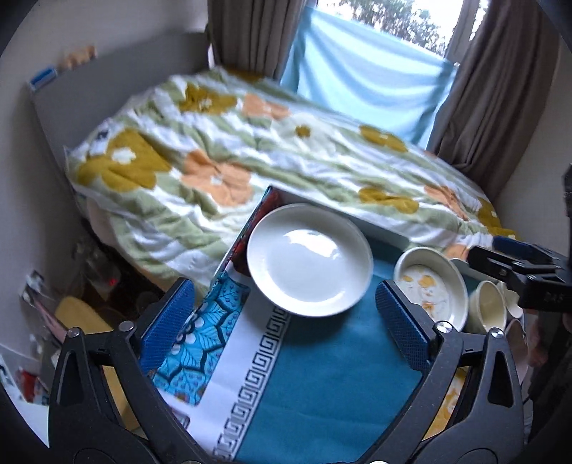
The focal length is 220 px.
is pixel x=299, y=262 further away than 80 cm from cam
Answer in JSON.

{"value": false}

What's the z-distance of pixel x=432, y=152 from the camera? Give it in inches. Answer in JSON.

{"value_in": 48}

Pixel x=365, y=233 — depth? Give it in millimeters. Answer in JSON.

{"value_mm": 370}

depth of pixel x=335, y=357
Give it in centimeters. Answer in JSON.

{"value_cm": 24}

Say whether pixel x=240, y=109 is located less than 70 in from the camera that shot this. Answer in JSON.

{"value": true}

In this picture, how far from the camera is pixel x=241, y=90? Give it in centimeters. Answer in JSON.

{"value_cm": 102}

